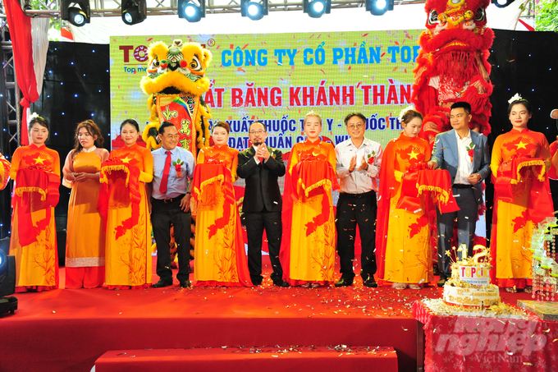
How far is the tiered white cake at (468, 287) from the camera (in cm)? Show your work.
Endpoints: (444, 287), (498, 287)
True size ~ 32.7 cm
Apparent size = 498 - 444 = 54 px
Focal length ~ 430 px
Distance from the camera = focal length * true size / apparent size = 430 * 32.7 / 54 = 260.4 cm
